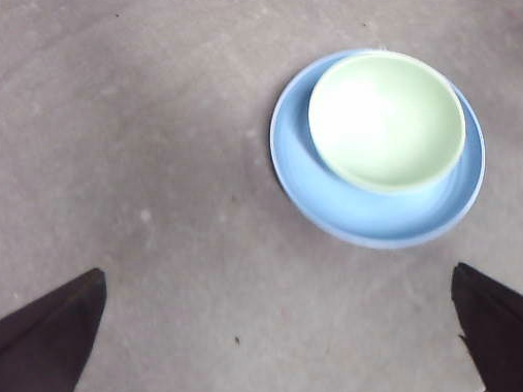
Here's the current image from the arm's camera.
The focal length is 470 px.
what's the side-to-side gap from the fingers to the green bowl at (384, 113) Answer: Right 4.0 inches.
Depth to the green bowl at (384, 113), please. Answer: 18.4 inches.
